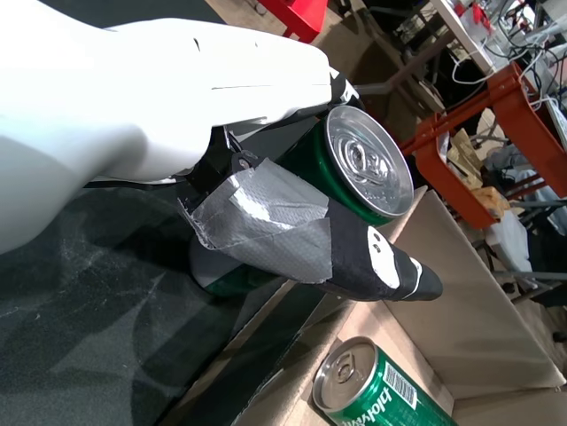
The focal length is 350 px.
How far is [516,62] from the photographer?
4.003ft

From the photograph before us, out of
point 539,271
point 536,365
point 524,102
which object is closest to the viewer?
point 536,365

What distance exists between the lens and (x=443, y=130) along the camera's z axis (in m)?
1.211

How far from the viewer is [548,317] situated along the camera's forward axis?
8.238 feet

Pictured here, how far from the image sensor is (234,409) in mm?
131

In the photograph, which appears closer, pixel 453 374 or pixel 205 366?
pixel 205 366

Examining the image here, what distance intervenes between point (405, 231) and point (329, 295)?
121 millimetres

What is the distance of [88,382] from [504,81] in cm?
127.2

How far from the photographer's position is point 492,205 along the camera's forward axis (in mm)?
1247

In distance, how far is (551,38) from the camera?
1.356 m

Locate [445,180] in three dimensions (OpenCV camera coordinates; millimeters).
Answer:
(532, -113, 1213)

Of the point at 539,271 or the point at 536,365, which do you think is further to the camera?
the point at 539,271

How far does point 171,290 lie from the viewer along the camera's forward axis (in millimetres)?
205

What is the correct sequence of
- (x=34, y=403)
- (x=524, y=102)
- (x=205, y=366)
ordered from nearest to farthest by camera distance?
(x=34, y=403)
(x=205, y=366)
(x=524, y=102)

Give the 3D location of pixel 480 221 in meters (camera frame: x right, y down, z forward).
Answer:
(0.683, 0.030, 1.263)

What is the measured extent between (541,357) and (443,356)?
0.072 meters

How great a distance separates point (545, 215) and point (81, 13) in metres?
1.996

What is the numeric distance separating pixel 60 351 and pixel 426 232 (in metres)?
0.235

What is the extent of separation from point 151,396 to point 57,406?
40 mm

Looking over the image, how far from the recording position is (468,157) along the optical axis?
4.487 feet

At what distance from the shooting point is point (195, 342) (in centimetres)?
20.0

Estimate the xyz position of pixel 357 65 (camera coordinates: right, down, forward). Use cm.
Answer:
(45.6, -102.3, 242.6)

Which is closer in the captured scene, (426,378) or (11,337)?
(11,337)
